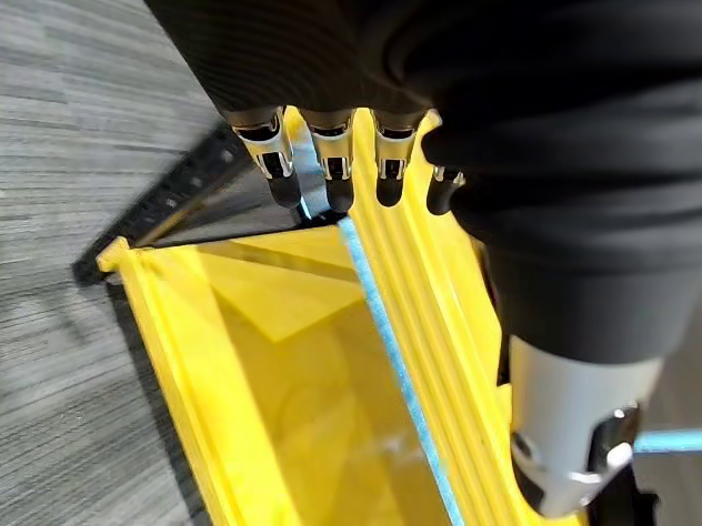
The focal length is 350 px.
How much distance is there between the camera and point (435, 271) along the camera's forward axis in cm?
23.4

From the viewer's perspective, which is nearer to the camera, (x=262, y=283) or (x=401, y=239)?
(x=401, y=239)

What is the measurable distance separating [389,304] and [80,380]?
52.0cm

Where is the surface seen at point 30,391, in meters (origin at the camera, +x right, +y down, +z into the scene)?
(-0.433, 0.174, 0.466)

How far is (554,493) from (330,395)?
1.912ft

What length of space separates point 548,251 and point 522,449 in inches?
1.78

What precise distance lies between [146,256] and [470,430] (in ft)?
1.384

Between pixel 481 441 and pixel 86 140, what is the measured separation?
0.799m

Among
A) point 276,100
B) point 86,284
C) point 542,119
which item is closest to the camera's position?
point 542,119

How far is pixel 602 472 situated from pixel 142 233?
46.0 cm

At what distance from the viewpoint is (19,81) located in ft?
1.999

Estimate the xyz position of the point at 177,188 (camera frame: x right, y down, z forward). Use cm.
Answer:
(-17.2, -7.4, 35.3)

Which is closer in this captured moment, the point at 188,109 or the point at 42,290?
the point at 42,290

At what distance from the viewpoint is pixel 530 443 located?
6.7cm

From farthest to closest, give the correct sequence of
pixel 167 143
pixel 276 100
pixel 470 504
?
pixel 167 143, pixel 470 504, pixel 276 100

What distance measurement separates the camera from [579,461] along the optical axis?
0.063 metres

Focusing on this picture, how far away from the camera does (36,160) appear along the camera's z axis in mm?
584

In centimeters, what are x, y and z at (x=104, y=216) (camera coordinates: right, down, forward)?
(-43.6, -8.1, 63.3)

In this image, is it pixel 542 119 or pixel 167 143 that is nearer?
pixel 542 119

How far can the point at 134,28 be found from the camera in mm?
852

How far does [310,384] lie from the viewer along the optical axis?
22.98 inches

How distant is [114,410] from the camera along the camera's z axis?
1.742ft

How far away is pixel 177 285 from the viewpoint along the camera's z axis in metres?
0.464
